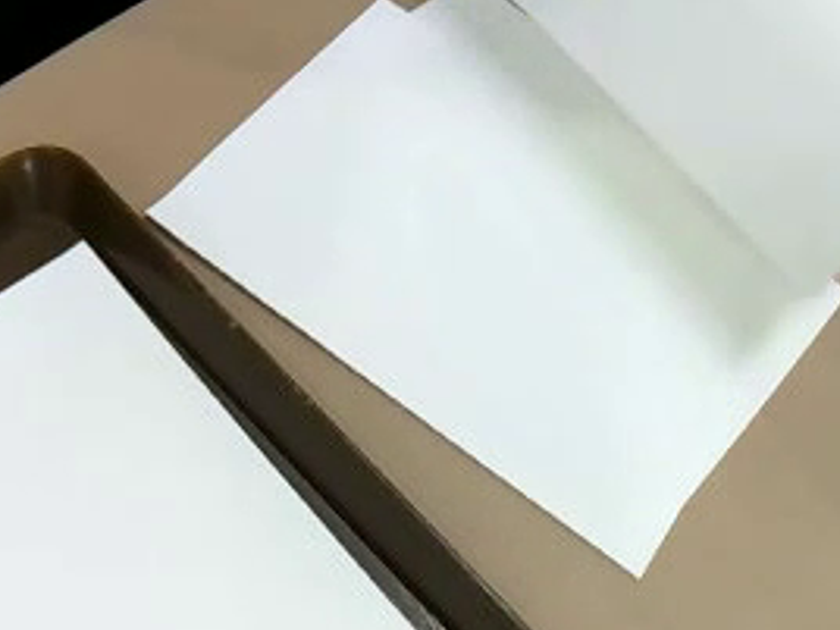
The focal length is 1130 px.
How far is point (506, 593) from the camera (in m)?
0.506
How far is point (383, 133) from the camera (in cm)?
59.0
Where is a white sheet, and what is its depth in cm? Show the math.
Location: (443, 202)
Edges: (293, 82), (744, 421)
Apparent span = √((744 − 293)² + (421 − 82)²) = 564 px
Real span ≈ 30.0 cm
Depth = focal length × real span / apparent span = 1130 × 30.0 / 564 = 60.1 cm
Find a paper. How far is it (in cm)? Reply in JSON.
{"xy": [23, 546], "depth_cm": 46.4}
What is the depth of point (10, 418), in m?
0.485
